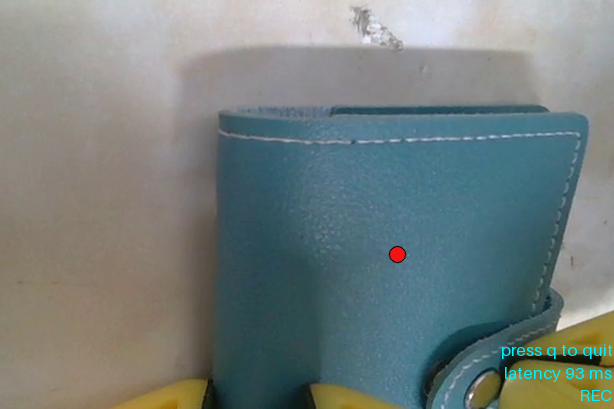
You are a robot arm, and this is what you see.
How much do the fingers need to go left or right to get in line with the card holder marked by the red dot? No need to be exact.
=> 1 inch to the right
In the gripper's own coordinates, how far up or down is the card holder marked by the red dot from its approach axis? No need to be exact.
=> 1 inch up
